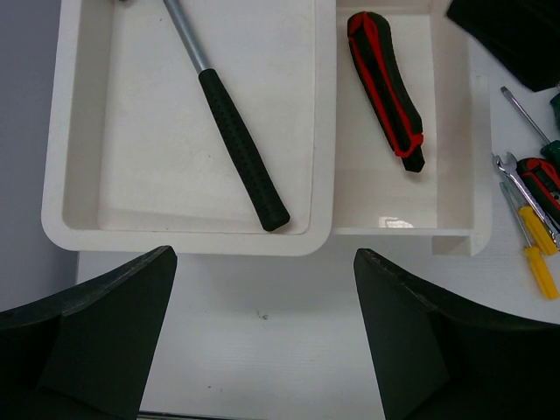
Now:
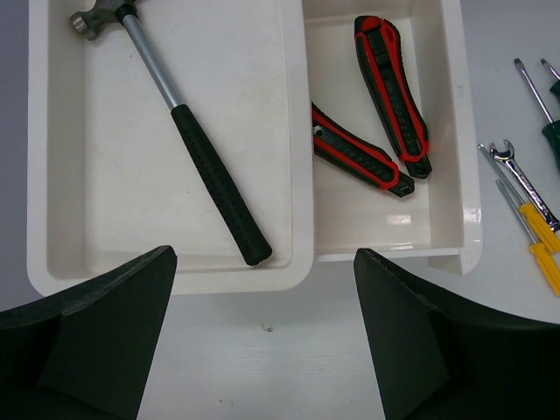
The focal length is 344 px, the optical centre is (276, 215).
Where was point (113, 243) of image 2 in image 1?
[128, 202]
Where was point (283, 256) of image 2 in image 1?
[300, 224]
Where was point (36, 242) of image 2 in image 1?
[53, 190]
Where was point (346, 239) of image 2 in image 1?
[355, 221]
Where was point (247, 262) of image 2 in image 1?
[264, 228]
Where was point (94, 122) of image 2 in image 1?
[119, 80]
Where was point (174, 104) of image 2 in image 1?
[202, 68]
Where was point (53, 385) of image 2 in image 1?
on the gripper
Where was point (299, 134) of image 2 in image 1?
[325, 106]
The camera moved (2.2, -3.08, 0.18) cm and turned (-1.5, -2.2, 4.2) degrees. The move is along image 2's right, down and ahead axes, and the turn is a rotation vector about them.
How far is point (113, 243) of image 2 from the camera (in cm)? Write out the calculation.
Match in image 1: (128, 202)
Lens distortion: small
Without the rotation = (128, 202) rotated by (1.5, 2.2, -4.2) degrees = (142, 203)
Parallax in y = 203 - 243 = -40 px
Pixels from centre = 203 - 215 = -12 px
Depth = (focal length * move down - pixels from centre * move ahead) / parallax = (344 * (-3.08) - (-12) * 0.18) / (-40) = (-1059.52 - (-2.16)) / (-40) = -1057.36 / (-40) = 26.4 cm
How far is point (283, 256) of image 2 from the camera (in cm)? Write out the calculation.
Match in image 1: (300, 224)
Lens distortion: small
Without the rotation = (300, 224) rotated by (1.5, 2.2, -4.2) degrees = (314, 213)
Parallax in y = 213 - 256 = -43 px
Pixels from centre = 213 - 215 = -2 px
Depth = (focal length * move down - pixels from centre * move ahead) / parallax = (344 * (-3.08) - (-2) * 0.18) / (-43) = (-1059.52 - (-0.36)) / (-43) = -1059.16 / (-43) = 24.6 cm
